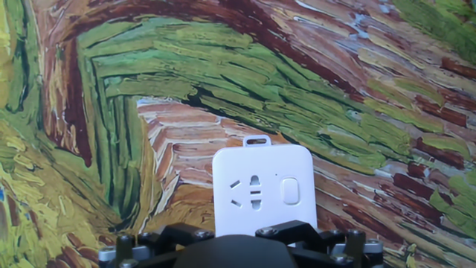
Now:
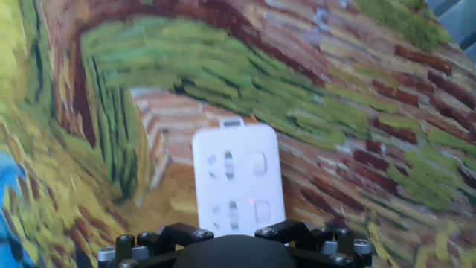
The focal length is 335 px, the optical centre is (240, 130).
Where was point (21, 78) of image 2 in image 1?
[3, 80]
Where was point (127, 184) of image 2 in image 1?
[128, 210]
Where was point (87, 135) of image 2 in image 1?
[81, 151]
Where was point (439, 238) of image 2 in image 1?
out of view
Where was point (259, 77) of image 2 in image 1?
[287, 89]
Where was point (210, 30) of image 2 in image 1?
[231, 33]
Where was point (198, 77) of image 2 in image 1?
[217, 86]
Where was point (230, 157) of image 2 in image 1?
[256, 182]
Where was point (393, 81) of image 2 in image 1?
[439, 97]
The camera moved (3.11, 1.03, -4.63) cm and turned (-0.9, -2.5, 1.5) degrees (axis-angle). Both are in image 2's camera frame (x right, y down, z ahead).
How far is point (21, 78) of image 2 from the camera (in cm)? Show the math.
In image 1: (3, 80)
Lens distortion: small
With the camera's turn undone = (3, 80) rotated by (0.9, 2.5, -1.5) degrees = (23, 82)
Shift in y = 82 - 78 = 4 px, too small to triangulate
Depth by eye ≈ 30.8 cm
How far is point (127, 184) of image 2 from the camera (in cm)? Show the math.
In image 1: (128, 210)
Lens distortion: small
With the camera's turn undone = (128, 210) rotated by (0.9, 2.5, -1.5) degrees = (146, 206)
Shift in y = 206 - 184 = 22 px
Pixels from centre = 206 - 130 = 76 px
Depth = (focal length × move down - pixels from centre × move ahead) / shift = (335 × 1.03 - 76 × (-4.63)) / 22 = (345.05 - (-351.88)) / 22 = 696.93 / 22 = 31.7 cm
